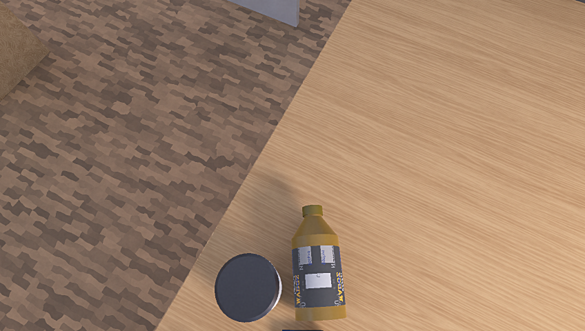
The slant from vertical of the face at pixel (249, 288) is 90°.
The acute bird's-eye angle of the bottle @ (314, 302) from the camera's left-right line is 87°.
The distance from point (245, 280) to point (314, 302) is 95 mm.
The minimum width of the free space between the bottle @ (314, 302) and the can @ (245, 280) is 17 mm.
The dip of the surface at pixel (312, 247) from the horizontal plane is 10°.
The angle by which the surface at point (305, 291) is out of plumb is 56°.
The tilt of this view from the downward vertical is 22°.
